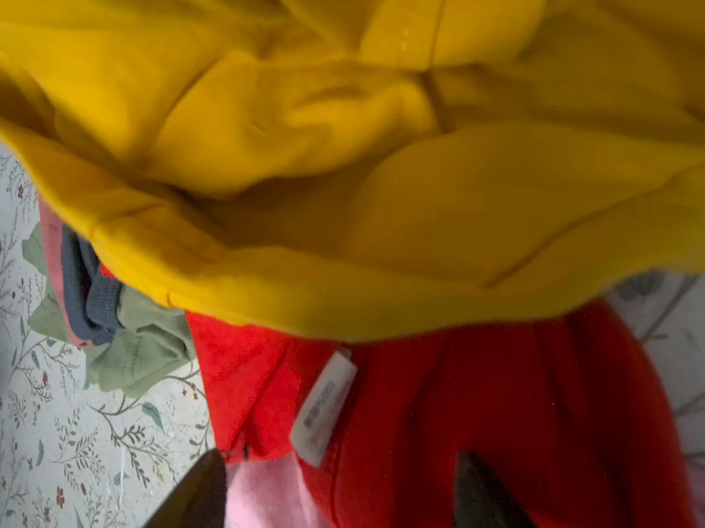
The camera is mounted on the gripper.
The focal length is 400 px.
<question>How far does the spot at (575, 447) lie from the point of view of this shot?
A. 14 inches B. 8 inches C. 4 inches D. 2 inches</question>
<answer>C.</answer>
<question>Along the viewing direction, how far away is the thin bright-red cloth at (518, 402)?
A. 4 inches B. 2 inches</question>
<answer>A.</answer>
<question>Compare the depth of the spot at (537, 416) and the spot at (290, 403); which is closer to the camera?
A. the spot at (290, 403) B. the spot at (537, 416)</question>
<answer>B.</answer>
